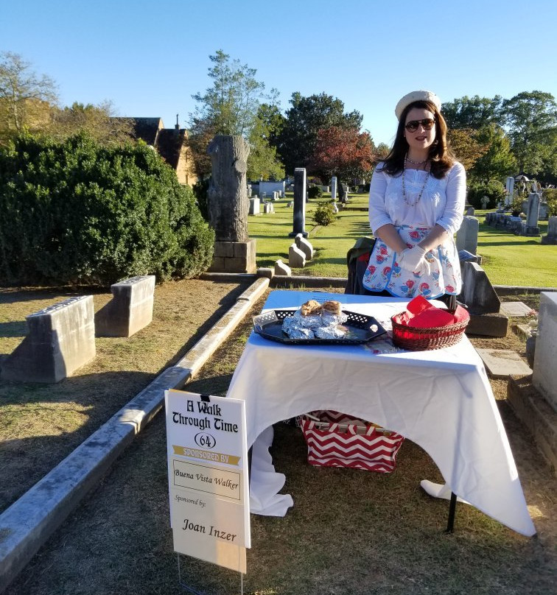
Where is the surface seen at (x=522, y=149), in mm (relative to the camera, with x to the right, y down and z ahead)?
(29674, -18092, 57500)

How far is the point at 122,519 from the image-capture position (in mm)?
2354

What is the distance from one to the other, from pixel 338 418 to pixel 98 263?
477cm

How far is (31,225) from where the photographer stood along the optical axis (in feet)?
21.2

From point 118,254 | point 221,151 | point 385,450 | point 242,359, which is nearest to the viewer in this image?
point 242,359

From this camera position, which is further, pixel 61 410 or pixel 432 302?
pixel 61 410

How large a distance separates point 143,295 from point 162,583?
12.0 ft

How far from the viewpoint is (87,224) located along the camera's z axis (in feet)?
20.6

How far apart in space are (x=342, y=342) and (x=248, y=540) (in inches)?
35.5

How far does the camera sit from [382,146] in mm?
55656

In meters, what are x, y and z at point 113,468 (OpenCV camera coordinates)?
(-0.98, 1.02, 2.81)

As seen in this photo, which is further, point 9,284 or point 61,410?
point 9,284

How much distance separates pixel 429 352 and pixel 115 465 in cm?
196

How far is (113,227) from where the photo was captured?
635 centimetres

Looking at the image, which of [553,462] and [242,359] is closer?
[242,359]

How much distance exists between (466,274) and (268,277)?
134 inches

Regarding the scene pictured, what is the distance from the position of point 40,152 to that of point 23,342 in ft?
14.0

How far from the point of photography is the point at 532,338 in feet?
13.8

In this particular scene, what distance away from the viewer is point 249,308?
6332 millimetres

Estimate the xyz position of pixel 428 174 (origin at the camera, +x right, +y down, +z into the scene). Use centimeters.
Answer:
(91, -75, 288)

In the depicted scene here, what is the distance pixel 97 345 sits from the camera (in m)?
4.79

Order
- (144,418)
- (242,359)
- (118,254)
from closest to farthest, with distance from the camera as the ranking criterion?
1. (242,359)
2. (144,418)
3. (118,254)

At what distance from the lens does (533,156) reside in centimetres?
5369
